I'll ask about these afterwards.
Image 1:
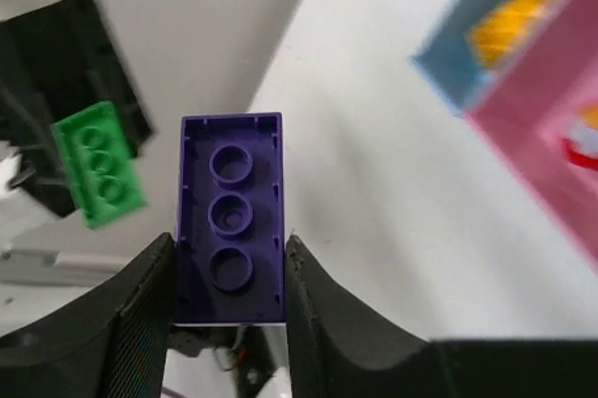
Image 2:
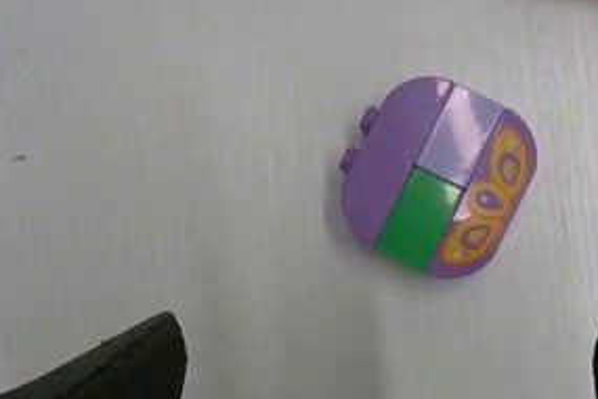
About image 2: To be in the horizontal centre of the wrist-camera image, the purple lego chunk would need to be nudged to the left.
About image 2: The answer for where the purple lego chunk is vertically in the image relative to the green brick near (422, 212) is up.
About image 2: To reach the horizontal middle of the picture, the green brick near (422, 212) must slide left.
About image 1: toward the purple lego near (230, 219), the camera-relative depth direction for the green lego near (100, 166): closer
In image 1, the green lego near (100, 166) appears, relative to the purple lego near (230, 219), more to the left.
